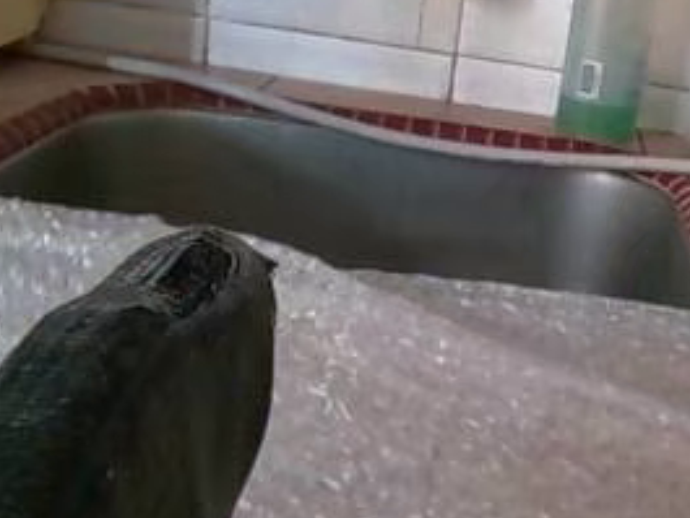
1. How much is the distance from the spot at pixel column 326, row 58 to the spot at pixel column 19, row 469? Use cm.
76.1
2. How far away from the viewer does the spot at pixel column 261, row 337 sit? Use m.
0.098
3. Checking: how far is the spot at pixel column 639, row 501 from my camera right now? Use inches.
11.5
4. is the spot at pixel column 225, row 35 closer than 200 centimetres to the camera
Yep
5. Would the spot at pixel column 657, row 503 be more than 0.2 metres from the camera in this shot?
Yep
